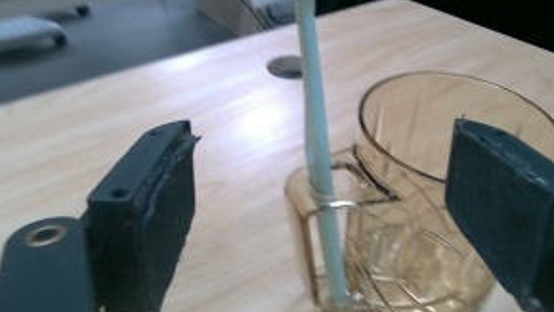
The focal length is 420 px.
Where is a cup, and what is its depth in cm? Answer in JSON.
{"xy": [421, 280], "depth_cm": 17.0}
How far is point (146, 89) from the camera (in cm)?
37.2
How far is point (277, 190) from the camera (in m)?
0.270
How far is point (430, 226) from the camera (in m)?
0.149
